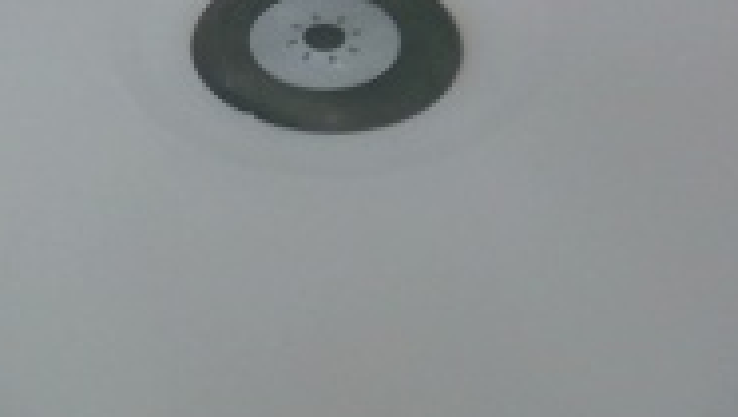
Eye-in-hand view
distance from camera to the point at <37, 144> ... 2.1 in.
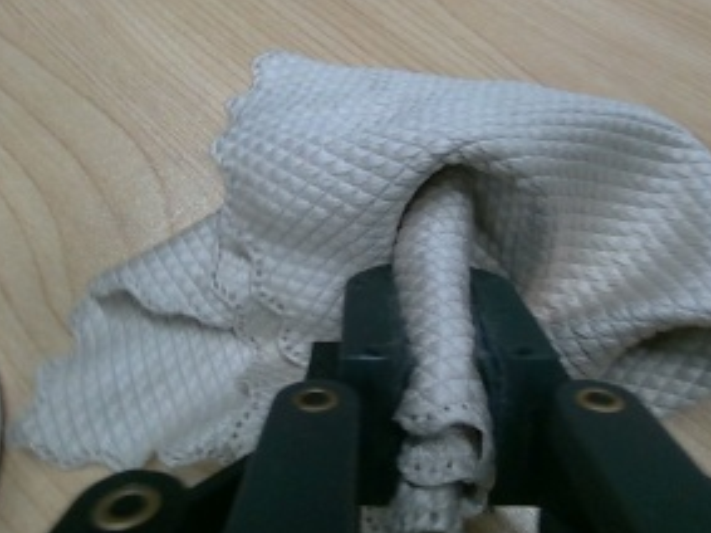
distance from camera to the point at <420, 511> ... 2.8 in.
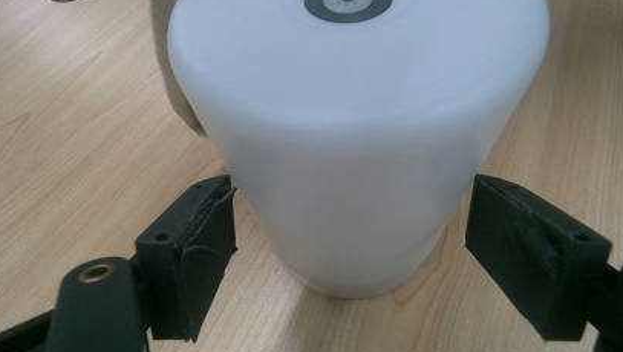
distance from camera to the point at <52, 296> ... 6.6 in.
